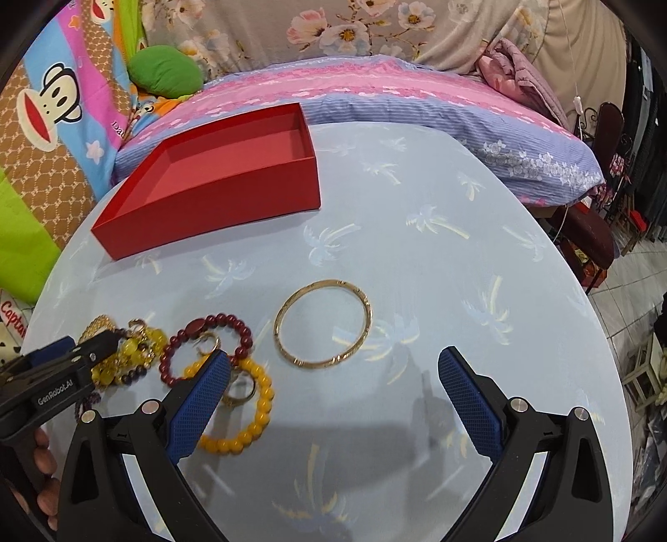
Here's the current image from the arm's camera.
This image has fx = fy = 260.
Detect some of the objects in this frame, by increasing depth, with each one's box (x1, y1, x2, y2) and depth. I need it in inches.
gold ring: [222, 369, 257, 407], 5.0 in
yellow bead bracelet: [184, 355, 275, 454], 5.1 in
dark red bead bracelet: [159, 313, 253, 387], 6.0 in
gold ring: [128, 319, 147, 334], 6.3 in
red box: [92, 103, 321, 259], 11.5 in
bed: [115, 55, 603, 207], 14.8 in

